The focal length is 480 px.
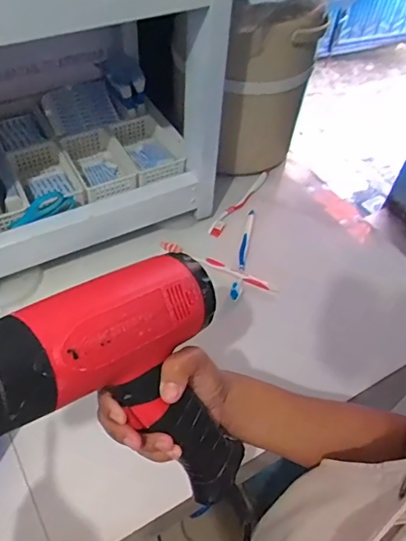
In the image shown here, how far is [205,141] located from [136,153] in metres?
0.129

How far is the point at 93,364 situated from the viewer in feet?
0.962

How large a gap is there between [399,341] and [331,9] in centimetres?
49.7

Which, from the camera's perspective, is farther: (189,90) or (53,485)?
(189,90)

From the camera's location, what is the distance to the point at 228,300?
661mm

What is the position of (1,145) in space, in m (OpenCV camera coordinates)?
(-0.290, -0.180, 0.689)

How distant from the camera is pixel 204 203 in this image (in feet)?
2.357

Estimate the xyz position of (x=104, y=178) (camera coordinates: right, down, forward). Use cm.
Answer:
(-14.2, -13.2, 69.3)

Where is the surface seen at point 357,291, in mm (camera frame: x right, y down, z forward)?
(233, 32, 725)

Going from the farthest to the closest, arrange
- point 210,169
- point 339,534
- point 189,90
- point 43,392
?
point 210,169
point 189,90
point 339,534
point 43,392

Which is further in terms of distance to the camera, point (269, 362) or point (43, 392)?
point (269, 362)

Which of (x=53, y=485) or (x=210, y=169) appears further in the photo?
(x=210, y=169)

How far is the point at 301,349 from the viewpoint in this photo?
650 millimetres

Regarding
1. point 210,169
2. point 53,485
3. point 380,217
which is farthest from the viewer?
point 380,217

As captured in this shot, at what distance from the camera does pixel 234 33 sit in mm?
619

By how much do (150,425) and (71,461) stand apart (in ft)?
0.690

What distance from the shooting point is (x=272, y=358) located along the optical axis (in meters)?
0.625

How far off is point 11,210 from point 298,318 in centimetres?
41.3

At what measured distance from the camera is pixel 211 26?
52.2 cm

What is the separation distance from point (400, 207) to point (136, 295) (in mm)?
2329

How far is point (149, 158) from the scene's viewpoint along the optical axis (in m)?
0.716

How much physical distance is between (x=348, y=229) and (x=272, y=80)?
0.265 m

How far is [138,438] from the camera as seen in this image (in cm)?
33.3
